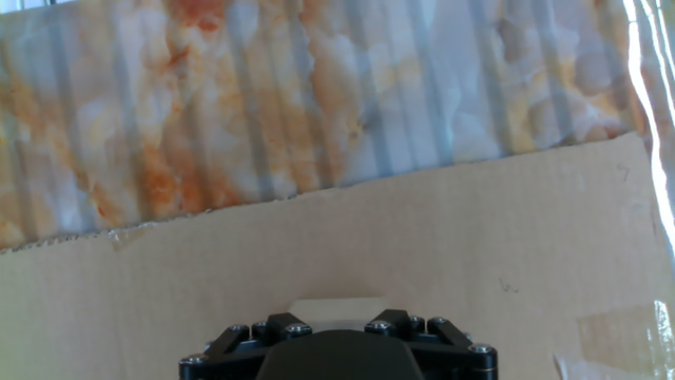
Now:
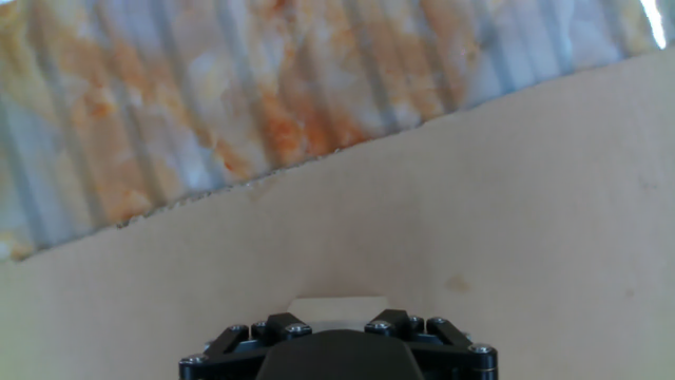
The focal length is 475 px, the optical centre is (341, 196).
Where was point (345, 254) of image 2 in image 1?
[200, 315]
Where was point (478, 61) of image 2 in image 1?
[359, 141]
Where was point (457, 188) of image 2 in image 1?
[320, 263]
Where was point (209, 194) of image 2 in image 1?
[77, 237]
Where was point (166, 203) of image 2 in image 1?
[37, 239]
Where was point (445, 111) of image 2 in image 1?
[321, 186]
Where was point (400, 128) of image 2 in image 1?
[275, 196]
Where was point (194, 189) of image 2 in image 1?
[66, 229]
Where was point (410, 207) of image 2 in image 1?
[272, 276]
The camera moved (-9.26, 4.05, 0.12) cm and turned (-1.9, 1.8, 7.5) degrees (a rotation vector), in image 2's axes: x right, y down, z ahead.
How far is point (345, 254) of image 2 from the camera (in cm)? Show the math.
Match in image 1: (200, 315)
Lens distortion: small
With the camera's turn undone = (200, 315) rotated by (1.9, -1.8, -7.5) degrees = (201, 318)
Shift in x = 201 - 345 = -144 px
Pixels from centre = 201 - 341 = -140 px
Depth = (focal length * move right - pixels from centre * move ahead) / shift = (475 * (-9.26) - (-140) * 0.12) / (-144) = (-4398.5 - (-16.8)) / (-144) = -4381.7 / (-144) = 30.4 cm
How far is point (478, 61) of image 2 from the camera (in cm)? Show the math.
Match in image 1: (359, 141)
Lens distortion: small
With the camera's turn undone = (359, 141) rotated by (1.9, -1.8, -7.5) degrees = (336, 124)
Shift in x = 336 - 478 = -142 px
Pixels from centre = 336 - 341 = -5 px
Depth = (focal length * move right - pixels from centre * move ahead) / shift = (475 * (-9.26) - (-5) * 0.12) / (-142) = (-4398.5 - (-0.6)) / (-142) = -4397.9 / (-142) = 31.0 cm
